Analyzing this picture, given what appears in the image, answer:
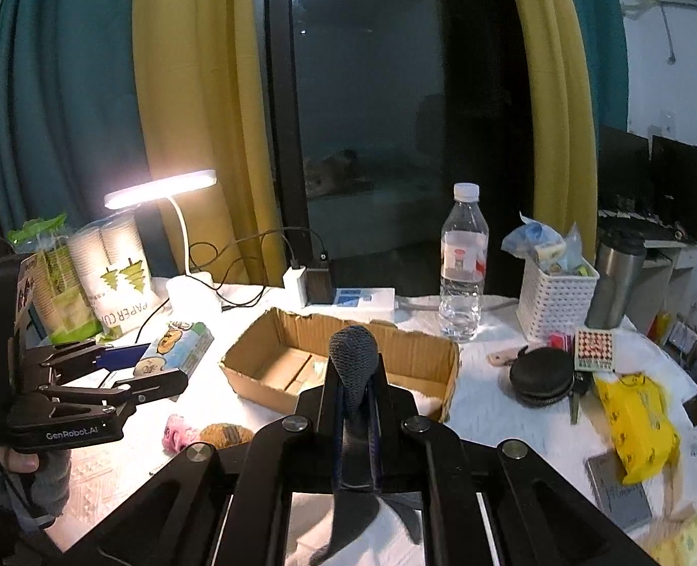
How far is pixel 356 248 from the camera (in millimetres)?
994

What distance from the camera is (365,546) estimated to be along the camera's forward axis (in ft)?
0.659

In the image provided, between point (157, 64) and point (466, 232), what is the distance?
2.138 feet

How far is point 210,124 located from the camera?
0.561 metres

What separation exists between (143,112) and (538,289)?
808 millimetres

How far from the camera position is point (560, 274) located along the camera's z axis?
35.6 cm

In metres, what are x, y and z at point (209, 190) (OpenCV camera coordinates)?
(-0.299, -0.198, 0.608)

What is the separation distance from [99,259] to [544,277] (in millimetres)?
707

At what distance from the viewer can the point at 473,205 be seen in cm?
36.0

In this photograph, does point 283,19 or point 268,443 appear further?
point 283,19

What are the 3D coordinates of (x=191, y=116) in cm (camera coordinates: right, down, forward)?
(-31.8, -33.5, 51.3)

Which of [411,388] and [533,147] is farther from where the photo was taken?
[533,147]

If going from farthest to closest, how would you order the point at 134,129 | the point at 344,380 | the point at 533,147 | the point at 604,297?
1. the point at 533,147
2. the point at 134,129
3. the point at 604,297
4. the point at 344,380

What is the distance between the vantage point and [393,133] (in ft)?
2.803

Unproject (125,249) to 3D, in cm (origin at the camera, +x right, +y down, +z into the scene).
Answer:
(-39.4, -5.7, 44.8)

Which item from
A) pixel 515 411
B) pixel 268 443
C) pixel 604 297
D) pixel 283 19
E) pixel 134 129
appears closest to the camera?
pixel 268 443

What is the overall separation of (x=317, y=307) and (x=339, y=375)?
16.08 inches

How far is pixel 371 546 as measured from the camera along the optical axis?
0.658 ft

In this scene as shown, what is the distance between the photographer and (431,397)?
0.346 metres

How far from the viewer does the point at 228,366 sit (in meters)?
0.358

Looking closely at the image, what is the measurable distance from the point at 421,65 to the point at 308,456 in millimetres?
1028

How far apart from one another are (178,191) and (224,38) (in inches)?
17.66

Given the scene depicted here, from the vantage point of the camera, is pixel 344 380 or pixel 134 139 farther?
pixel 134 139
